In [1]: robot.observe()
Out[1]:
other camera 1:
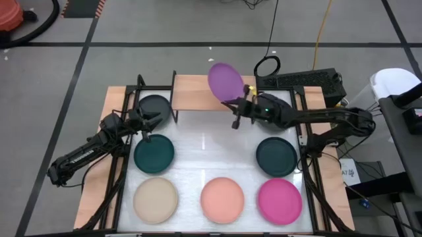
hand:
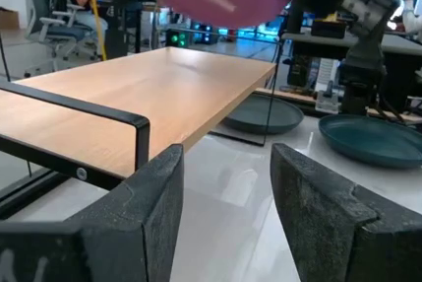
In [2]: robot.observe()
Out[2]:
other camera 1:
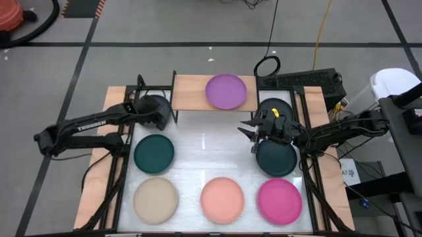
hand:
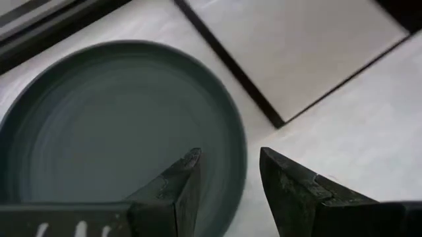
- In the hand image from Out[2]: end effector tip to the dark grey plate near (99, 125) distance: 14.6 cm
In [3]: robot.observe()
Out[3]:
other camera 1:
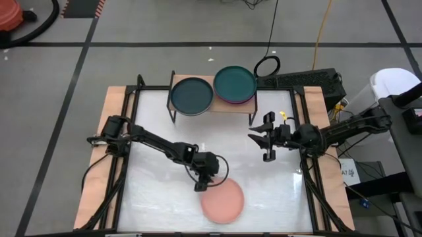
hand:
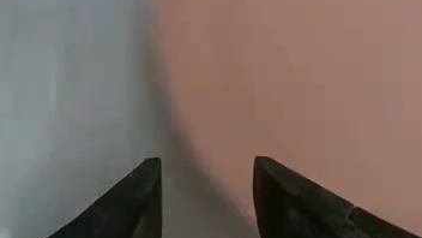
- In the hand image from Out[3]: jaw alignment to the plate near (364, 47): 6.4 cm right, 2.6 cm up
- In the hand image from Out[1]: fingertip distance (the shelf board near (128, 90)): 23.5 cm
